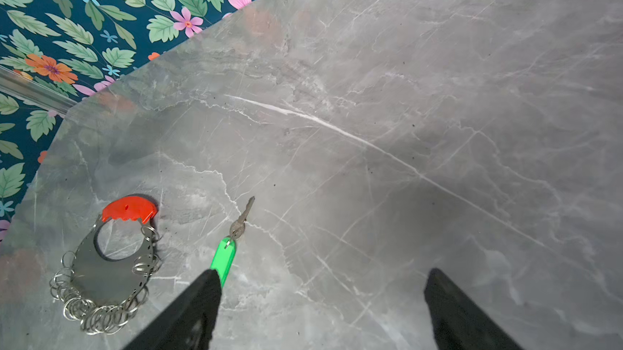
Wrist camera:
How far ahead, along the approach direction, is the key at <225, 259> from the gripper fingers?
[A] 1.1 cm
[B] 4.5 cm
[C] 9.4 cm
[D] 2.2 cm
C
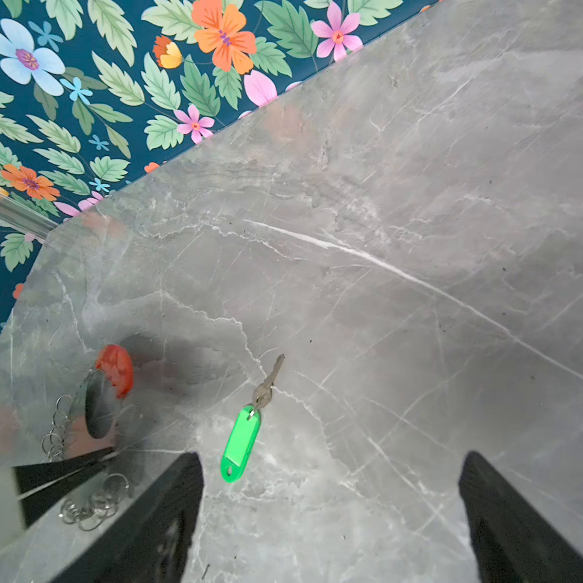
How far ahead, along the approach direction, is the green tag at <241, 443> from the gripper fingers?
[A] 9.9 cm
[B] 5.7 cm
A
